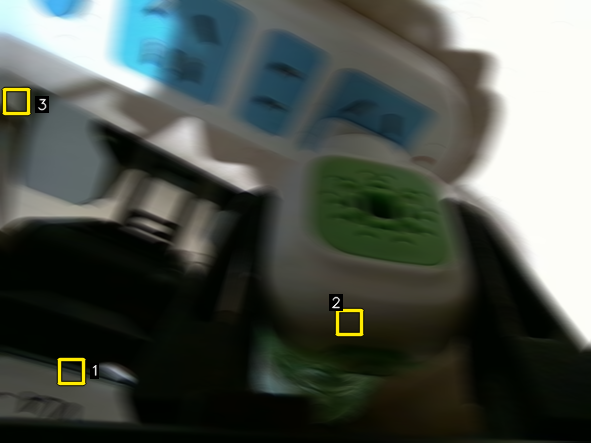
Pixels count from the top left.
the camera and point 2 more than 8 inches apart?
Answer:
no
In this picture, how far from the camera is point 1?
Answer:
roughly 11 inches
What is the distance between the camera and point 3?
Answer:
roughly 41 inches
